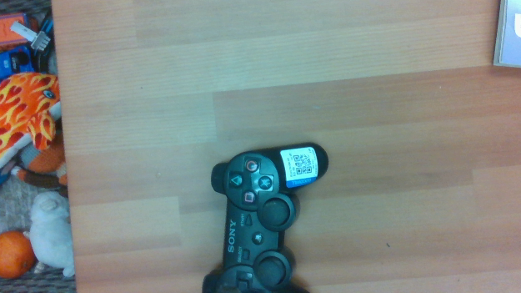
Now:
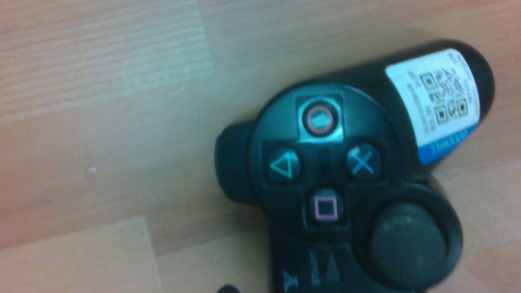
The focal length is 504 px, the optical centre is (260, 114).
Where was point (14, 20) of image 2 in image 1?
[137, 107]
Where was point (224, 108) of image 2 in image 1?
[218, 156]
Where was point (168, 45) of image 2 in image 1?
[199, 126]
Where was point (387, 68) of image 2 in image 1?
[281, 151]
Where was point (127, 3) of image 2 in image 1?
[185, 107]
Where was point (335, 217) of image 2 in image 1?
[251, 201]
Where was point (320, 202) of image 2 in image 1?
[247, 195]
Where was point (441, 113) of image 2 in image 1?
[299, 170]
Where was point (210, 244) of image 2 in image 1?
[203, 214]
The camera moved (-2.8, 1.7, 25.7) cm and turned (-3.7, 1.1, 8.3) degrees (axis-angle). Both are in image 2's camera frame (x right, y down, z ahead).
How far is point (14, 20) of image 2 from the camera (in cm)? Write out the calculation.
In image 1: (137, 107)
Lens distortion: small
With the camera's turn undone = (137, 107) rotated by (3.7, -1.1, -8.3) degrees = (124, 93)
Parallax in x = 124 - 14 = 110 px
Pixels from centre = 124 - 260 = -136 px
Depth = (focal length × move right - pixels from centre × move ahead) / parallax = (504 × (-2.8) - (-136) × 25.7) / 110 = (-1411.2 - (-3495.2)) / 110 = 2084 / 110 = 18.9 cm
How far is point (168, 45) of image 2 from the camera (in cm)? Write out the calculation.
In image 1: (199, 126)
Lens distortion: small
With the camera's turn undone = (199, 126) rotated by (3.7, -1.1, -8.3) degrees = (189, 103)
Parallax in y = 103 - 45 = 58 px
Pixels from centre = 103 - 114 = -11 px
Depth = (focal length × move down - pixels from centre × move ahead) / parallax = (504 × 1.7 - (-11) × 25.7) / 58 = (856.8 - (-282.7)) / 58 = 1139.5 / 58 = 19.6 cm
